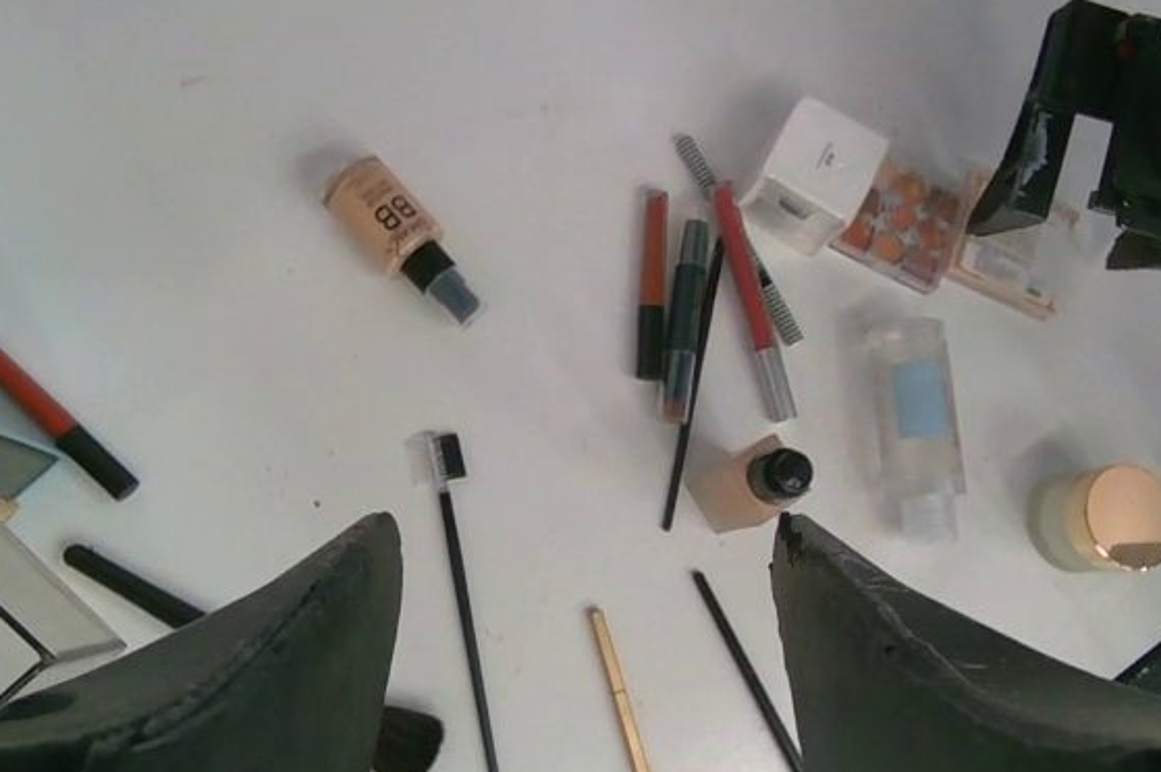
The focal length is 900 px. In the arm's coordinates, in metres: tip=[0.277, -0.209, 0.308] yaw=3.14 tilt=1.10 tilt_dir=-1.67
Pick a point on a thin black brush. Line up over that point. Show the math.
Thin black brush: at (410, 741)
Where the gripper would land: (478, 590)
Gap right in the picture ≈ -0.031 m
Gap up in the picture ≈ -0.069 m
Picture right, in the arm's axes = (cos(yaw), sin(yaw)) = (cos(3.14), sin(3.14)) = (-1.000, 0.002)
Picture up, in the arm's axes = (-sin(yaw), cos(yaw)) = (-0.002, -1.000)
Move = gap right × picture right + gap up × picture up = -0.031 × (-1.000, 0.002) + (-0.069) × (-0.002, -1.000) = (0.031, 0.069) m
Goal = tip + move = (0.277, -0.209) + (0.031, 0.069) = (0.308, -0.140) m
Distance to move = √(0.031² + 0.069²) = 0.076 m
Lined up already (within 0.02 m)? 0.076 ≥ 0.02, so no
